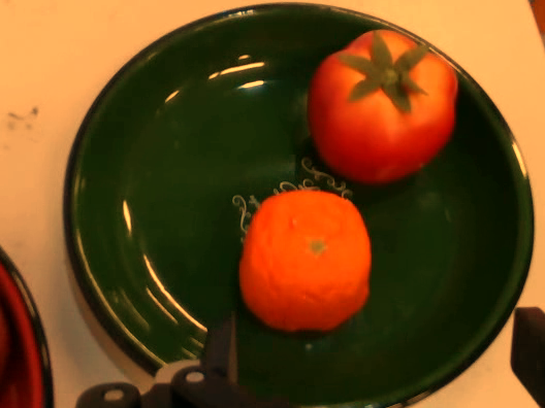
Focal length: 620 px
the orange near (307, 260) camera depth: 27 centimetres
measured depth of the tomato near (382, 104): 29 centimetres
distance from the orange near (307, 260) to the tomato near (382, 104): 8 centimetres
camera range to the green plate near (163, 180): 33 centimetres
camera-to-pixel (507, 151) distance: 31 centimetres
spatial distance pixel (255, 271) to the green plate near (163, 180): 9 centimetres
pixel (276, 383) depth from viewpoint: 28 centimetres
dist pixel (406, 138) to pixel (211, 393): 20 centimetres
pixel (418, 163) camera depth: 31 centimetres
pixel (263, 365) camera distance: 29 centimetres
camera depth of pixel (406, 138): 29 centimetres
